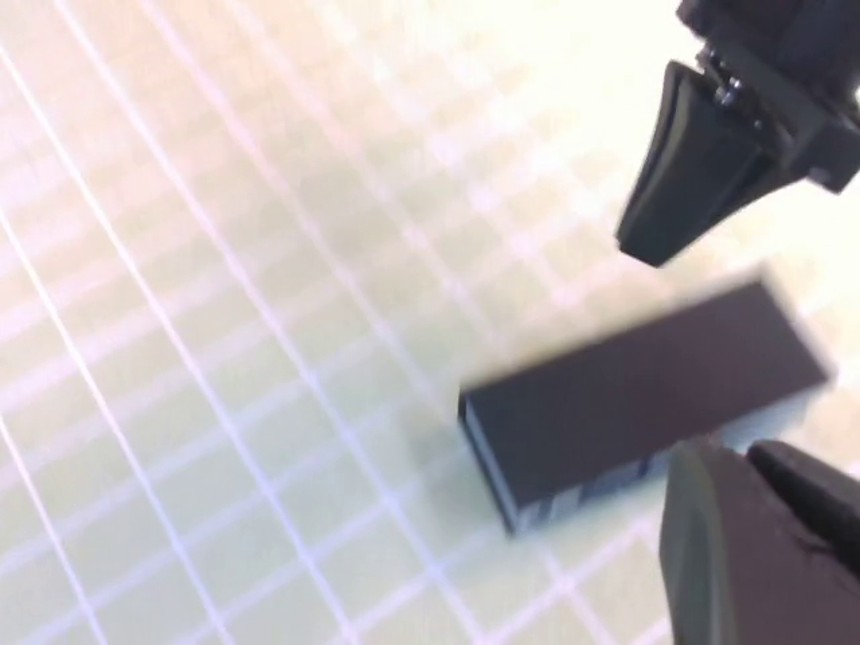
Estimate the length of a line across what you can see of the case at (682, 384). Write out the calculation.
Real size ≈ 16.2 cm
Edge pixels: (480, 466), (803, 336)
Apparent size = √((803 - 480)² + (466 - 336)²) = 348 px
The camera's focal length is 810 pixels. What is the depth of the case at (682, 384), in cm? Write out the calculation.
Distance = focal length × real size / apparent size = 810 × 16.2 / 348 = 37.7 cm
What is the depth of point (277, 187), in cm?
47.4
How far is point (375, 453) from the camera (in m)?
0.402
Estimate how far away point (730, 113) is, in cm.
27.1
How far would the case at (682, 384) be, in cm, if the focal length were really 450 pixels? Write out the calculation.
Distance = focal length × real size / apparent size = 450 × 16.2 / 348 = 20.9 cm
